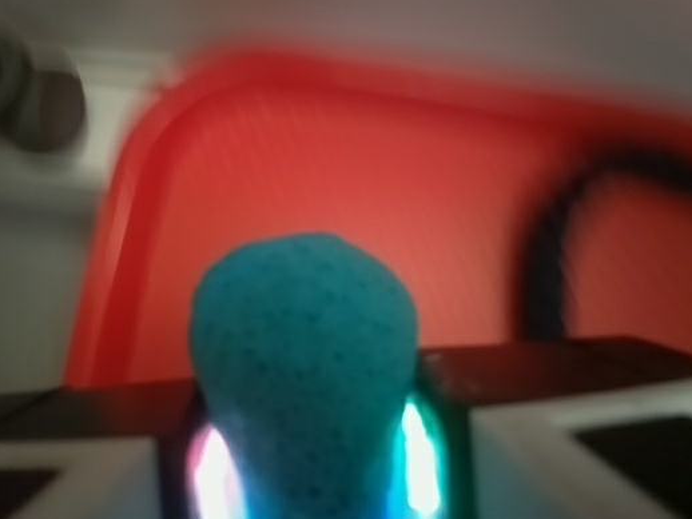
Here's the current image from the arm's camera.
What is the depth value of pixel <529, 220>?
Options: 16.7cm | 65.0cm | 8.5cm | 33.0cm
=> 16.7cm
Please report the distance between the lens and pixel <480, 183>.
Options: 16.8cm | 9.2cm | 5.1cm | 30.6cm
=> 16.8cm
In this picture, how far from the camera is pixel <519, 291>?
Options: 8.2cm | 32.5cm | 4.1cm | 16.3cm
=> 16.3cm
